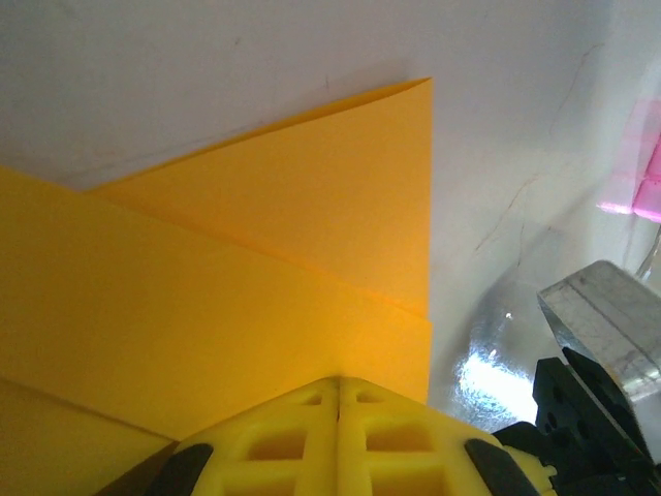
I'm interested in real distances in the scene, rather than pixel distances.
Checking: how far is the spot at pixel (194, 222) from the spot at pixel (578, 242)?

Best guess: 22.7 centimetres.

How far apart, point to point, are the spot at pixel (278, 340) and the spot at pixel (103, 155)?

Around 4.2 centimetres, point to point.

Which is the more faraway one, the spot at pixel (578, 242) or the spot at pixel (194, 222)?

The more distant is the spot at pixel (578, 242).

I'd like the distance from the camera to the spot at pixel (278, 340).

Close to 7.3 centimetres.

